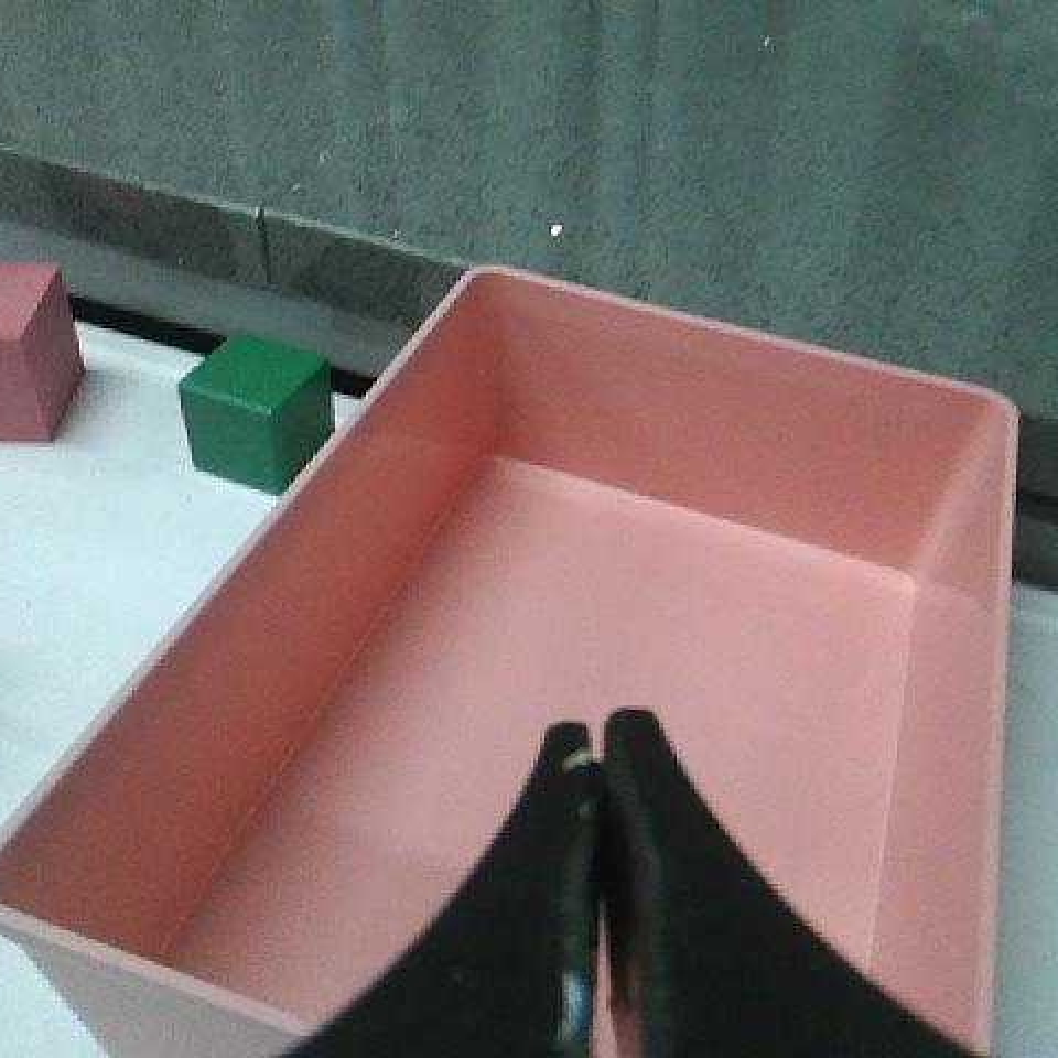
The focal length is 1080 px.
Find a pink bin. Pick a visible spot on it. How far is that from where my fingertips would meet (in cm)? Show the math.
Where the fingertips would meet: pixel (620, 801), depth ≈ 11.7 cm
Pink bin: pixel (596, 505), depth ≈ 51.8 cm
Ahead = object depth - fingertip depth = 51.8 - 11.7 = 40.1 cm
Right of the fingertips ≈ -0.1 cm
Down from the fingertips ≈ -3.1 cm
Total distance = √(ahead² + right² + down²) = √(40.1² + (-0.1)² + (-3.1)²) = 40.2 cm
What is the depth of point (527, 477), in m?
0.53
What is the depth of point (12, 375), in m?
0.49
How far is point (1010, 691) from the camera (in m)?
0.47
